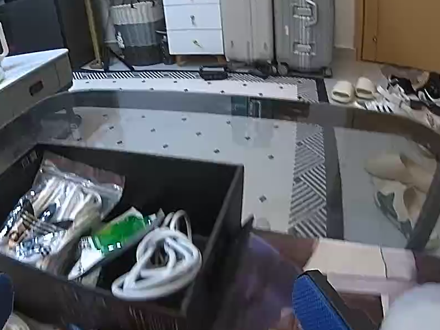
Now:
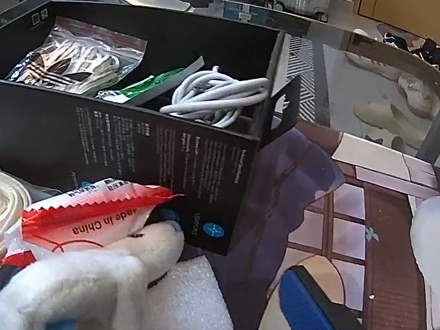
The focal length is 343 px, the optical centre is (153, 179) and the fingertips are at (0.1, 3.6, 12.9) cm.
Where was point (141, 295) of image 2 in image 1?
out of view
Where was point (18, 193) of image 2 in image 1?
[20, 329]
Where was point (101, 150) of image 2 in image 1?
[76, 308]
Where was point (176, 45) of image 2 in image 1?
[150, 181]
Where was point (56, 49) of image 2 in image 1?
[45, 190]
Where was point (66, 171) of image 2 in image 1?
[56, 314]
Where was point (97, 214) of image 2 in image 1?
out of view
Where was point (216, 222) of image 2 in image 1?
out of view
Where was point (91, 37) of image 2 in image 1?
[76, 173]
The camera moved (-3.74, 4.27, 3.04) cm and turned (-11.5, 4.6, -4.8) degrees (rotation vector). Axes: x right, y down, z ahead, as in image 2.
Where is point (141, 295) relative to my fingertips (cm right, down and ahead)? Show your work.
Same point in image 1: out of view, so can't triangulate
Depth by eye ≈ 10.8 cm
Right of the camera = (x - centre x) * depth / focal length = (141 - 153) * 10.8 / 343 = -0.4 cm
Down from the camera = (y - centre y) * depth / focal length = (295 - 179) * 10.8 / 343 = 3.7 cm
From the fingertips = (right, down, depth) - fingertips = (-0.4, 3.7, 10.8) - (0.1, 3.6, 12.9) = (-0.5, 0.1, -2.1) cm
Between the fingers? yes
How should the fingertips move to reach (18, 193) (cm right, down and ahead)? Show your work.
Same point in image 1: (20, 329)
Lens distortion: too large to triangulate
Depth by eye ≈ 17.4 cm
Right of the camera ≈ -7.3 cm
Down from the camera ≈ 0.7 cm
From the fingertips = (right, down, depth) - fingertips = (-7.3, 0.7, 17.4) - (0.1, 3.6, 12.9) = (-7.4, -2.9, 4.5) cm
Between the fingers? no
